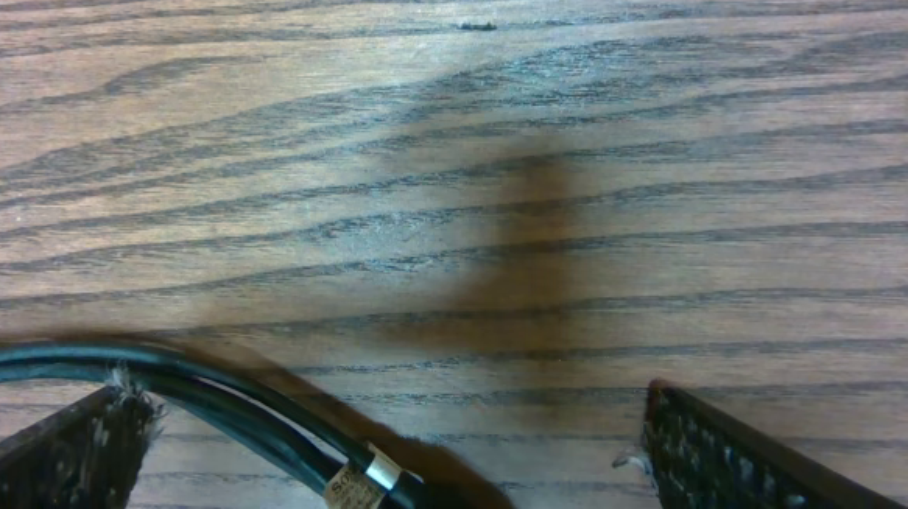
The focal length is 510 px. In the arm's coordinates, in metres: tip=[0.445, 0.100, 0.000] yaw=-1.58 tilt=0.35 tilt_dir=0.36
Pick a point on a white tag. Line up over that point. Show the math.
White tag: pixel (355, 484)
Spot straight below the gripper: (410, 390)
Offset right in the picture ≈ -0.011 m
Offset up in the picture ≈ -0.018 m
Picture right, in the arm's axes = (cos(yaw), sin(yaw)) = (cos(-1.58), sin(-1.58)) = (-0.009, -1.000)
Picture up, in the arm's axes = (-sin(yaw), cos(yaw)) = (1.000, -0.009)
Move = offset right × picture right + offset up × picture up = -0.011 × (-0.009, -1.000) + (-0.018) × (1.000, -0.009) = (-0.018, 0.011) m
Goal = tip + move = (0.445, 0.100) + (-0.018, 0.011) = (0.427, 0.111) m
Length of the move = √((-0.018)² + 0.011²) = 0.021 m
Lined up before moving (within 0.02 m)? 0.021 ≥ 0.02, so no
